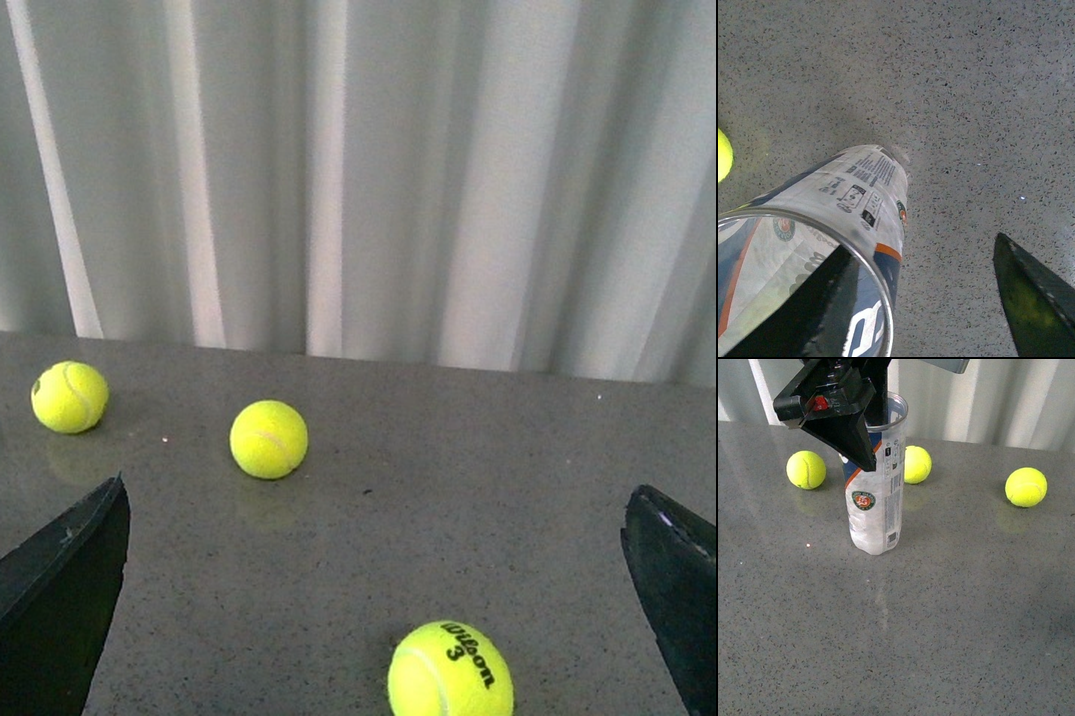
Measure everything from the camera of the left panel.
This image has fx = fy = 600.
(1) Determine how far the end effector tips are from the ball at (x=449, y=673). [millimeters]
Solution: 253 mm.
